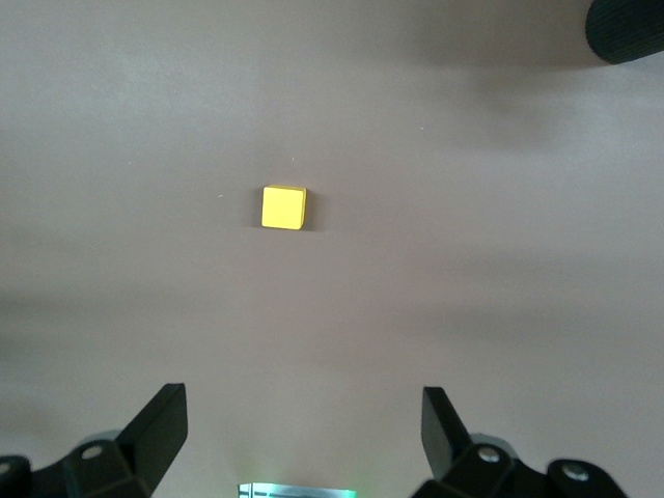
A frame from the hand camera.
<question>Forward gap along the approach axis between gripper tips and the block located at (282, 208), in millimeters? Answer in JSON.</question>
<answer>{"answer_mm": 350}</answer>
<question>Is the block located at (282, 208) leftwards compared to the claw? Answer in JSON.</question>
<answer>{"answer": true}</answer>
